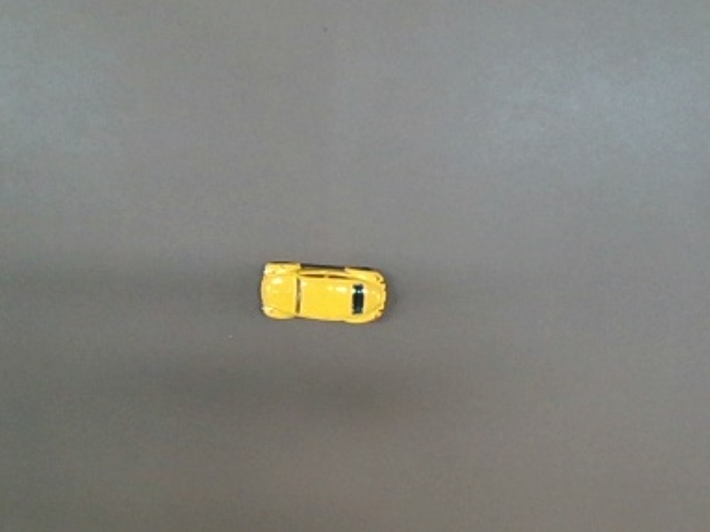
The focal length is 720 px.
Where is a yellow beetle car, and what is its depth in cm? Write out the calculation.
Location: (297, 290)
Edges: (260, 288), (386, 297)
Apparent size = √((386 − 260)² + (297 − 288)²) = 126 px
Real size ≈ 10.4 cm
Depth = focal length × real size ÷ apparent size = 720 × 10.4 ÷ 126 = 59.4 cm
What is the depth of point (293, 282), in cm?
58.9
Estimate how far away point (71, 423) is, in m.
0.662
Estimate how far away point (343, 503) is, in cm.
65.7
